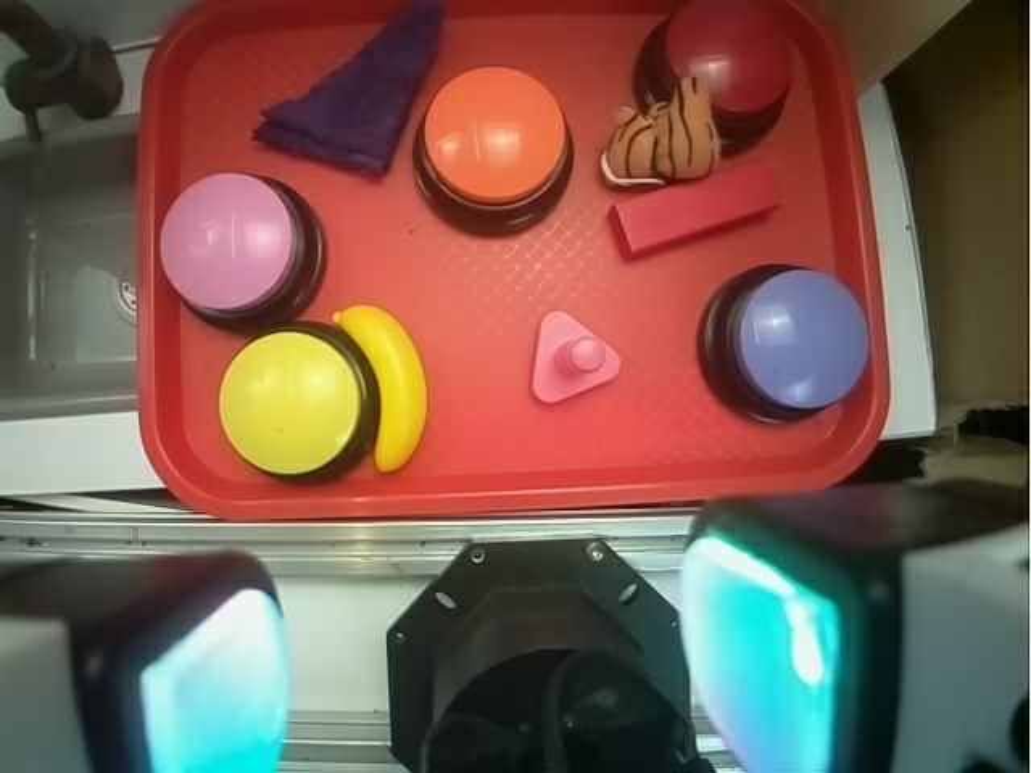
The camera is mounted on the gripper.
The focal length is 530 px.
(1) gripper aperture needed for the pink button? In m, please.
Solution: around 0.074m
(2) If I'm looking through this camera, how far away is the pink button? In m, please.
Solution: around 0.260m
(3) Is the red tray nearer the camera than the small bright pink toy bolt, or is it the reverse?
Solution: the small bright pink toy bolt
